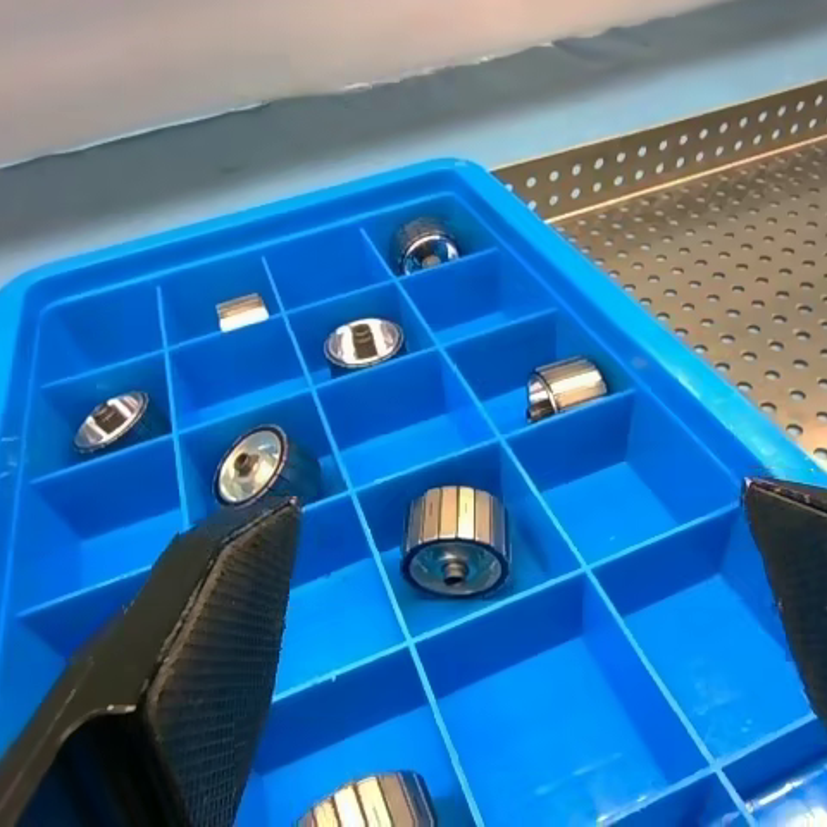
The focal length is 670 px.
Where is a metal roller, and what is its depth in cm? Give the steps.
Location: (457, 555)
Edges: (455, 486), (455, 596)
Apparent size = 596 - 486 = 110 px
Physical size: about 3.5 cm
Depth = focal length * physical size / apparent size = 670 * 3.5 / 110 = 21.3 cm
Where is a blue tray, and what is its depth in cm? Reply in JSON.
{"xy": [624, 684], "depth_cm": 17.6}
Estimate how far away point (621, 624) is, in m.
0.17
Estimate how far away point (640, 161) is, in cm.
39.6
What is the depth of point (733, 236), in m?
0.37
